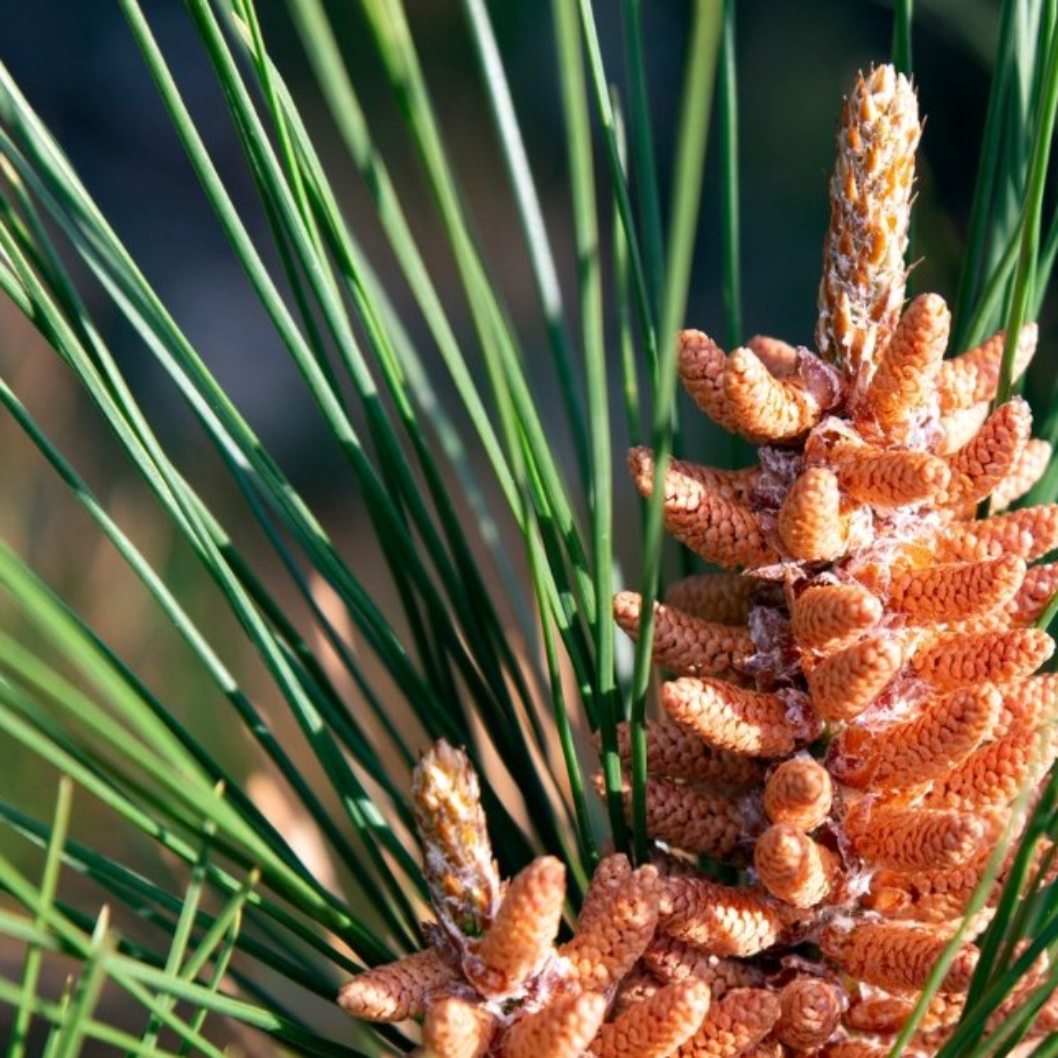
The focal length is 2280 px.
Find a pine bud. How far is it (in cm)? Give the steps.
Position in the image: (869, 222)
Endpoints: (851, 377), (887, 66)
Size in the image = √((887 − 851)² + (377 − 66)²) = 313 px
True size ≈ 2.0 cm
Depth = focal length × true size / size in the image = 2280 × 2.0 / 313 = 14.6 cm
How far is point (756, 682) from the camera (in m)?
0.152
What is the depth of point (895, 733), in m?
0.147
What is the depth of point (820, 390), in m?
0.151
